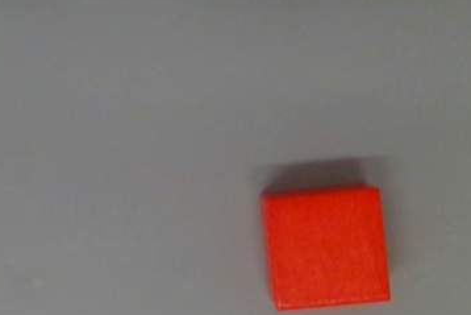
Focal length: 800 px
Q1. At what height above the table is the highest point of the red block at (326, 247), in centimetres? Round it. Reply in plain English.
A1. It reaches 2 cm.

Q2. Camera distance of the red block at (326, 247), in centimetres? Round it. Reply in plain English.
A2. Around 32 cm.

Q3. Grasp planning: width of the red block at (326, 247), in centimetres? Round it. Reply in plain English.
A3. That'd be about 5 cm.

